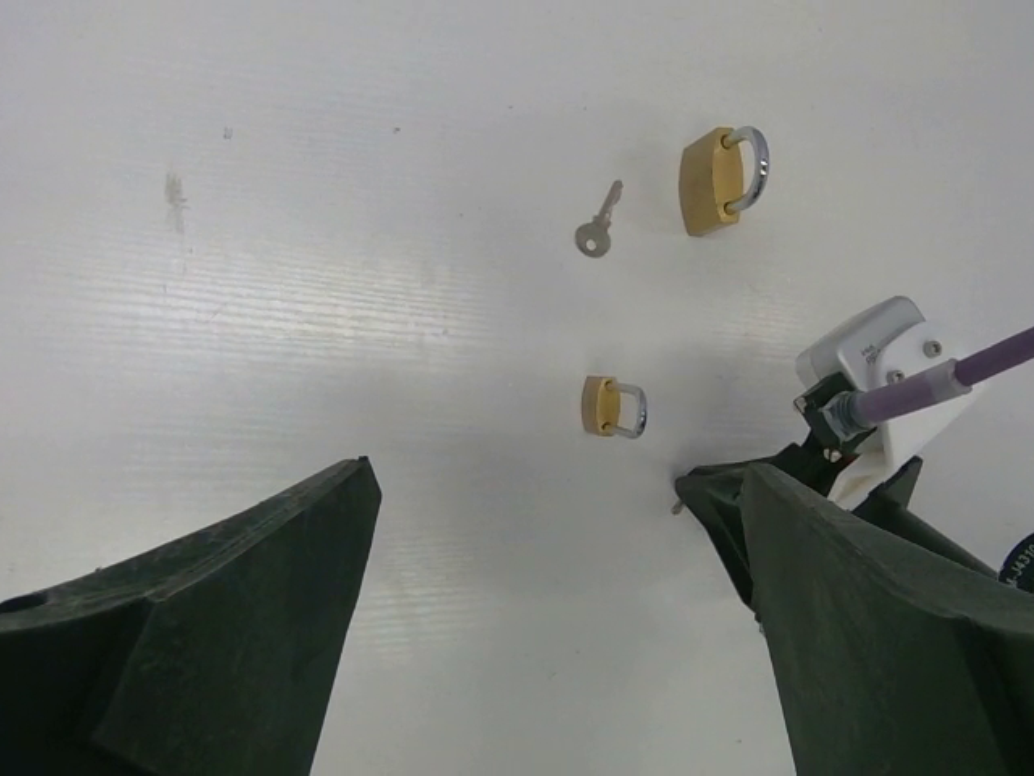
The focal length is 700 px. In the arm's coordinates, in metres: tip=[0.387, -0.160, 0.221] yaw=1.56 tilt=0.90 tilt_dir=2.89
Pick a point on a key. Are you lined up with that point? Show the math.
Key: pixel (596, 223)
Spot straight below the gripper: (456, 419)
Gap right in the picture ~ 0.072 m
Gap up in the picture ~ 0.102 m
Picture right, in the arm's axes = (cos(yaw), sin(yaw)) = (cos(1.56), sin(1.56)) = (0.011, 1.000)
Picture up, in the arm's axes = (-sin(yaw), cos(yaw)) = (-1.000, 0.011)
Move = gap right * picture right + gap up * picture up = 0.072 * (0.011, 1.000) + 0.102 * (-1.000, 0.011) = (-0.101, 0.073) m
Target = tip + move = (0.387, -0.160) + (-0.101, 0.073) = (0.286, -0.087) m
Distance to move = sqrt((-0.101)**2 + 0.073**2) = 0.125 m
Lined up (within 0.02 m)? 0.125 >= 0.02, so no
